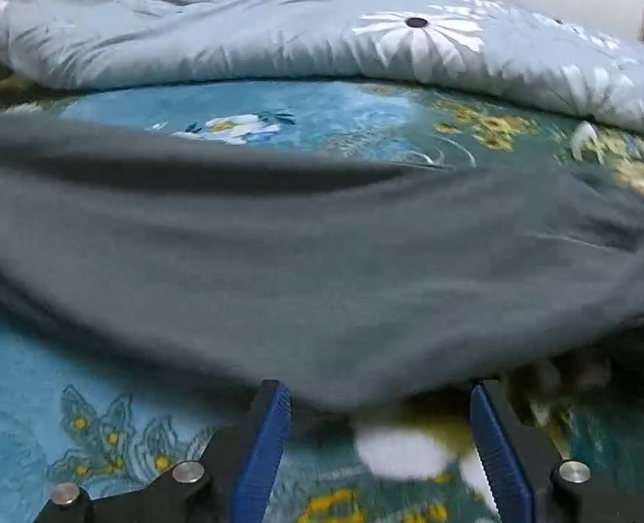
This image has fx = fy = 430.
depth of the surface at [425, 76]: 50.7 centimeters
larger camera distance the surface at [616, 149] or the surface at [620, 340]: the surface at [616, 149]
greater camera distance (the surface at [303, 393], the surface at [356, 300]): the surface at [356, 300]
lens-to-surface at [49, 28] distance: 60.5 centimeters
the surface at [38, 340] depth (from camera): 22.9 centimeters
